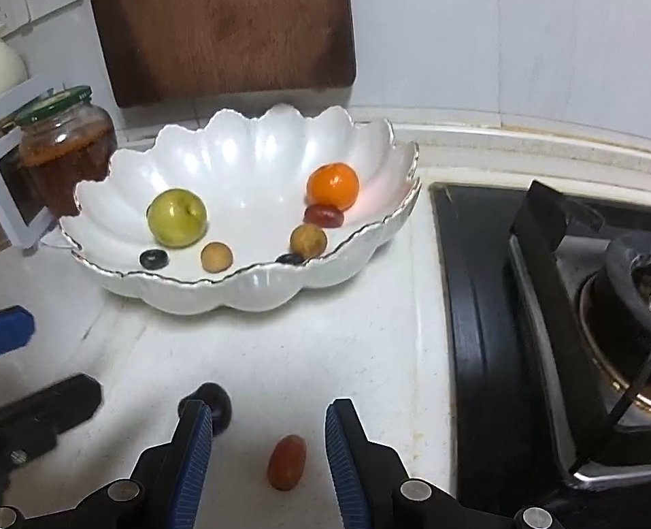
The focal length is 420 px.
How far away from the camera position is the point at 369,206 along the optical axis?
1.118ft

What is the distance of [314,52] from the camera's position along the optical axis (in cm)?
35.9

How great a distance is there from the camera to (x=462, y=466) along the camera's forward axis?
18.1 centimetres

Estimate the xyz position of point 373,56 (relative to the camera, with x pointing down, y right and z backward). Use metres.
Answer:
(-0.210, 0.053, -0.386)

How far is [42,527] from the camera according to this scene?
5.5 cm

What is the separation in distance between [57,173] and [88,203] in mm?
58

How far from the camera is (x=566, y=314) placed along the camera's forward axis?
0.198 metres

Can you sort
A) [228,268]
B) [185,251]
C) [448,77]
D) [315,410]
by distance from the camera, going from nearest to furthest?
[315,410], [228,268], [185,251], [448,77]

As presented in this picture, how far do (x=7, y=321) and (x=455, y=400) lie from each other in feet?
0.731

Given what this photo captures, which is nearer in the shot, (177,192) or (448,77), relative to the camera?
(177,192)

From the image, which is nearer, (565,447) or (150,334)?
(565,447)

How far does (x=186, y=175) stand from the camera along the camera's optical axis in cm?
40.1

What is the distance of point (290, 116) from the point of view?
41.7cm

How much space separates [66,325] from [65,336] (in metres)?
0.012

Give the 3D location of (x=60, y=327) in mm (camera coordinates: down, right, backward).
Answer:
(47, -208, -280)

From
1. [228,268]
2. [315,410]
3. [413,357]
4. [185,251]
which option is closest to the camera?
[315,410]

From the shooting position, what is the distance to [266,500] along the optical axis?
0.178m

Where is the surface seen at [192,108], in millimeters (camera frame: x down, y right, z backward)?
(-182, -148, -443)

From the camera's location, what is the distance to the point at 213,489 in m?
0.182

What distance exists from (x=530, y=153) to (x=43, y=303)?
505mm

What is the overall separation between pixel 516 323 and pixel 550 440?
0.283 feet

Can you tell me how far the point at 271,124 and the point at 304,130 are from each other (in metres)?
0.037

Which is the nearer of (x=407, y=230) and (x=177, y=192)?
(x=177, y=192)
